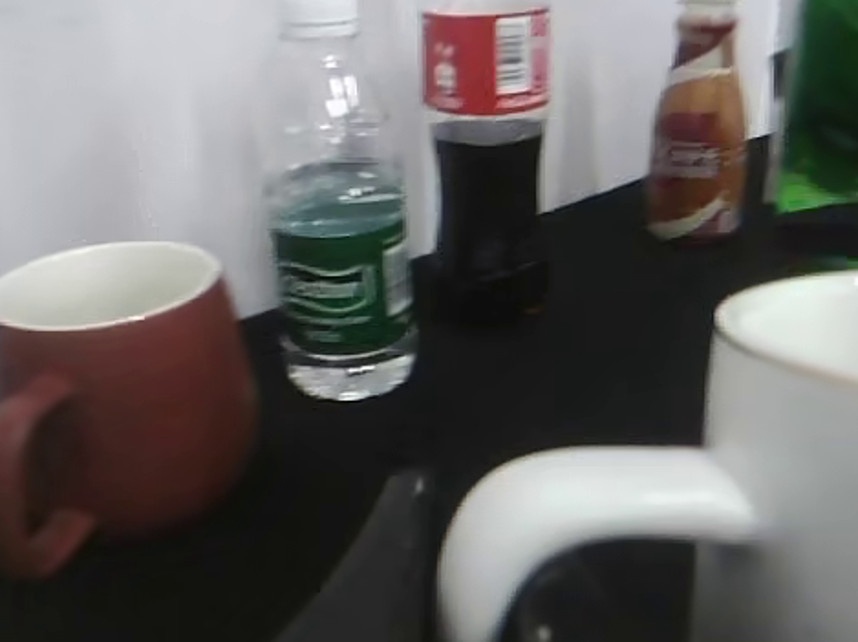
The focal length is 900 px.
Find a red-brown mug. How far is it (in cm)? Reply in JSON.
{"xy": [117, 430], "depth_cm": 16.1}
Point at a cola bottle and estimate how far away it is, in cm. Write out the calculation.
Pixel: (487, 37)
Opposite edges: (429, 107), (547, 107)
Apparent size = 547 - 429 = 118 px
Actual size ~ 3.0 cm
Depth = focal length * actual size / apparent size = 900 * 3.0 / 118 = 22.9 cm
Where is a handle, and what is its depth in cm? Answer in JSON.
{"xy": [28, 556], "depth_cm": 15.6}
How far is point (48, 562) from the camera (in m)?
0.160
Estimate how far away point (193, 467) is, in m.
0.170
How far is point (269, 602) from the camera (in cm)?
15.3
